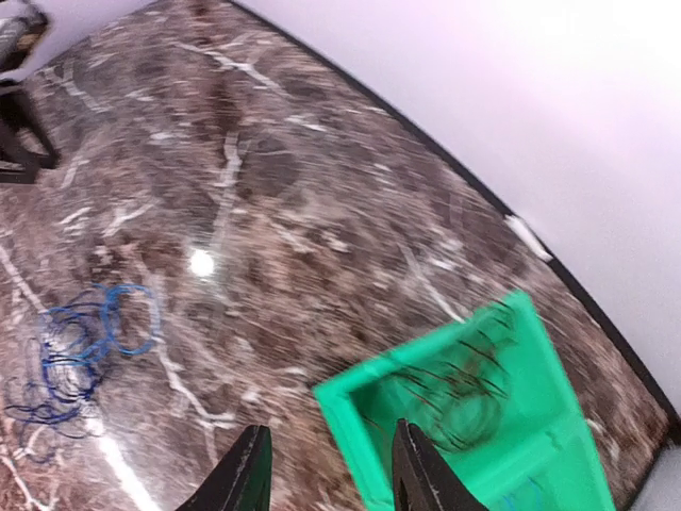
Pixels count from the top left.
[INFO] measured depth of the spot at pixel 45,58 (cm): 50.1
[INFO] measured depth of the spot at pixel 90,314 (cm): 31.3
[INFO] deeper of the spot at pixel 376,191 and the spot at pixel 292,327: spot at pixel 376,191
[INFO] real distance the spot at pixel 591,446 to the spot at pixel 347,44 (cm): 54.0
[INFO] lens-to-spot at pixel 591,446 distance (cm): 21.2
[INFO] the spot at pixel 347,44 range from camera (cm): 45.2
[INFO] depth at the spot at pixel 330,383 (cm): 26.3
